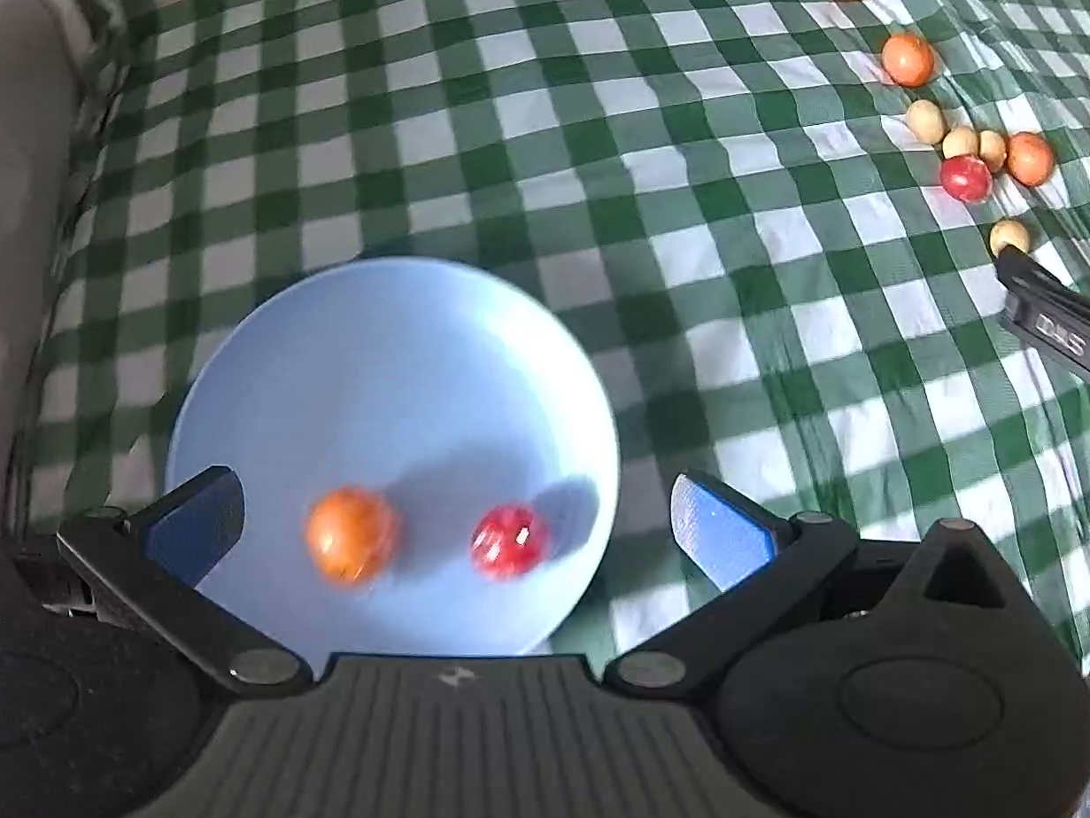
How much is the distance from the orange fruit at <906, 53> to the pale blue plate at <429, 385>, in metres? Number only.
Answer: 0.374
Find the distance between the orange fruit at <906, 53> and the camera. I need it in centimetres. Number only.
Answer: 33.9
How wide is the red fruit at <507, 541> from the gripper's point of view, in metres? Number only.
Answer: 0.030
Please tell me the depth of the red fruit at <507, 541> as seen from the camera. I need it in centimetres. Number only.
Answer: 24.5
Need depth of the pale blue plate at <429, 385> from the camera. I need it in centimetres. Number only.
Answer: 30.2
